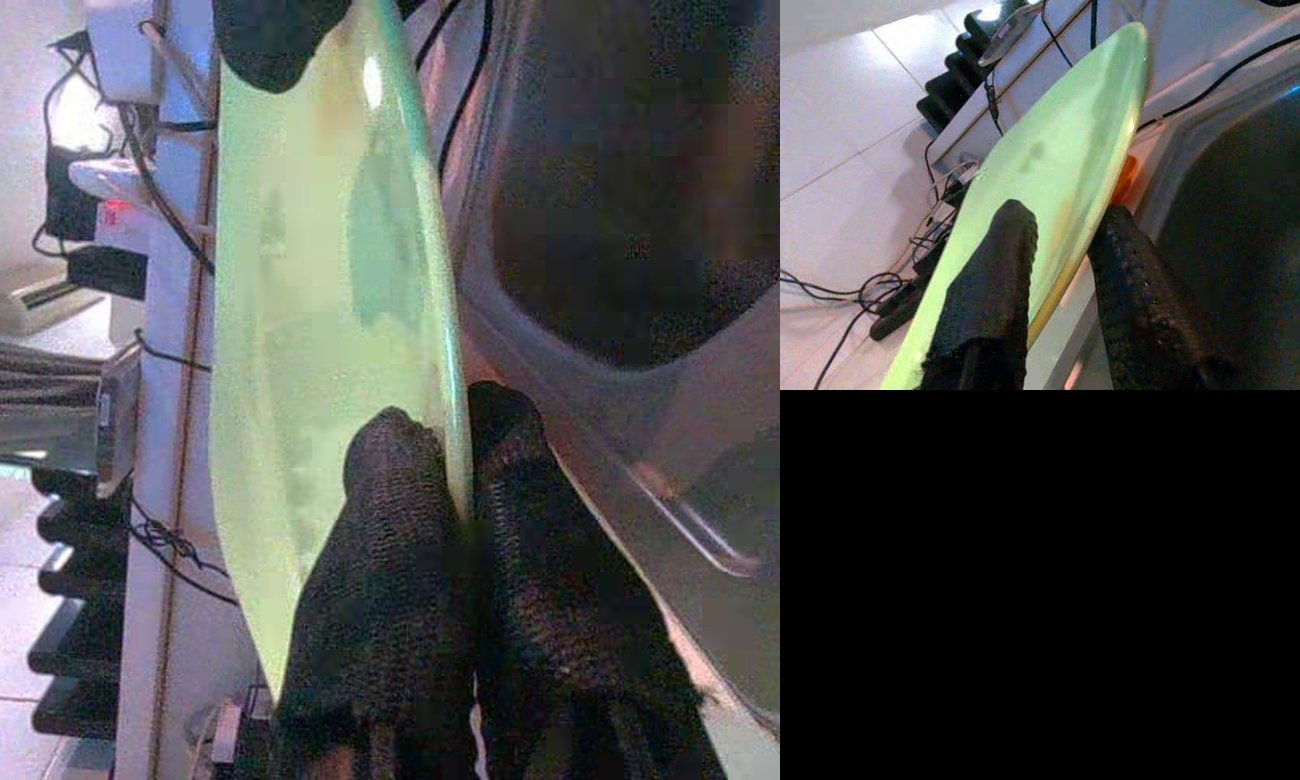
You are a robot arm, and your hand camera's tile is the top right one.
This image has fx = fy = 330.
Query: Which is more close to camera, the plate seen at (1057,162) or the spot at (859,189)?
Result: plate seen at (1057,162)
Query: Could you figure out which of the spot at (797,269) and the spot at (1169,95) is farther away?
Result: spot at (797,269)
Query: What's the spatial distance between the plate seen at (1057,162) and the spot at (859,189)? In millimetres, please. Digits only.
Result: 749
